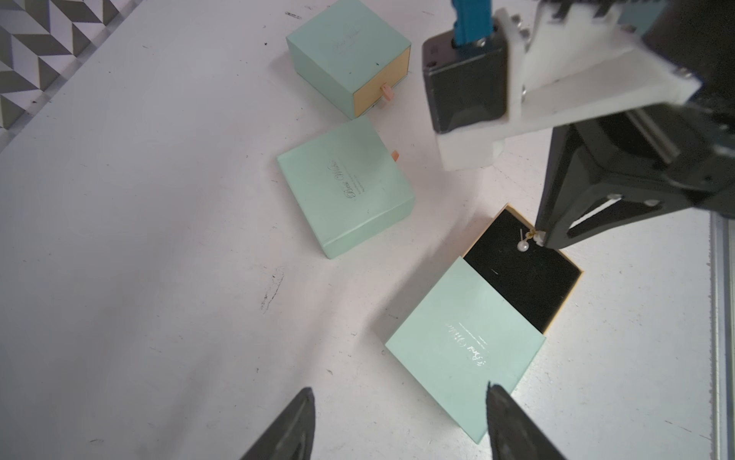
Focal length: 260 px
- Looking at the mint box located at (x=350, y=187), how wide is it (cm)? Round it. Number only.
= 9
